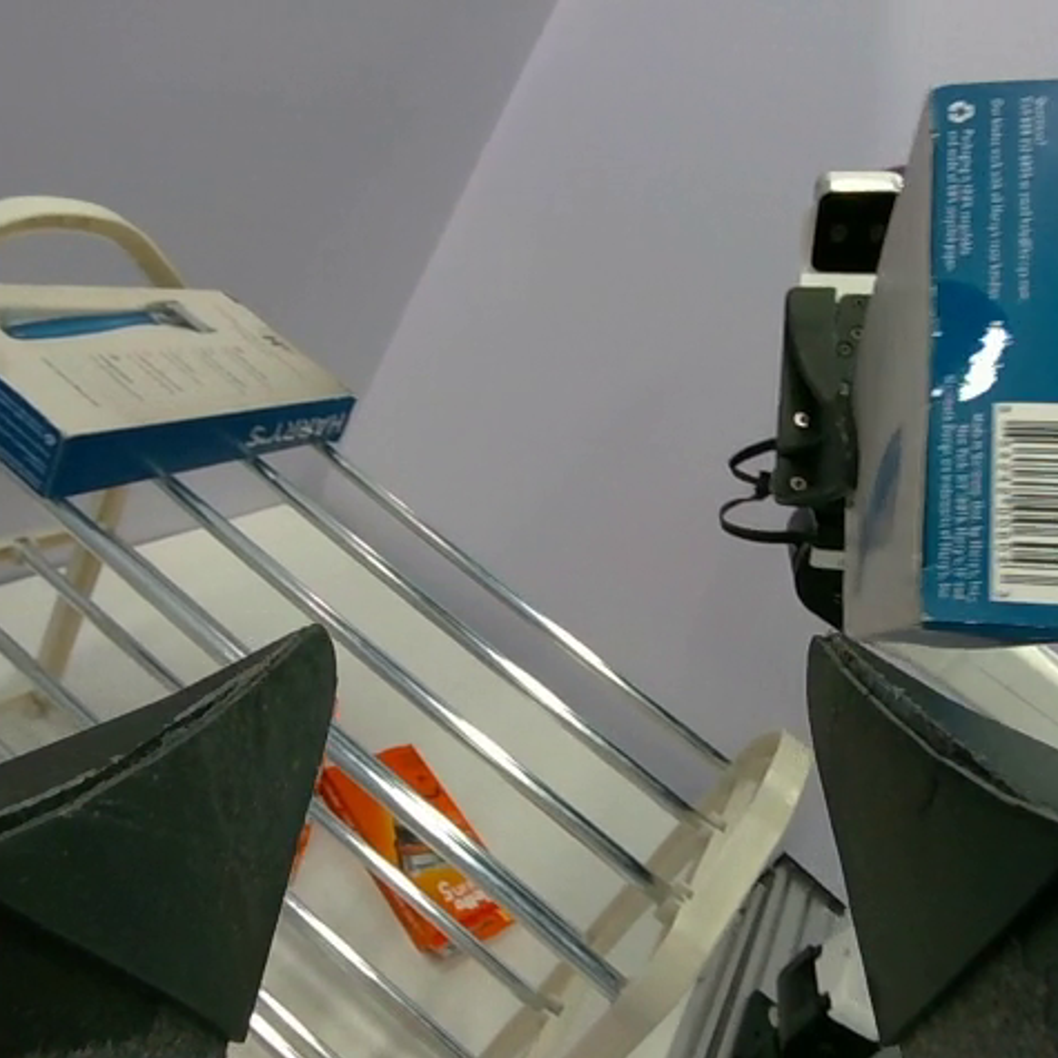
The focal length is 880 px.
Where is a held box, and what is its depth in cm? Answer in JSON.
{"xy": [1010, 357], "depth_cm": 16.8}
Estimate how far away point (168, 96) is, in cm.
59.4
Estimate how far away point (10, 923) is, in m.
0.069
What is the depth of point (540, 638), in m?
1.079
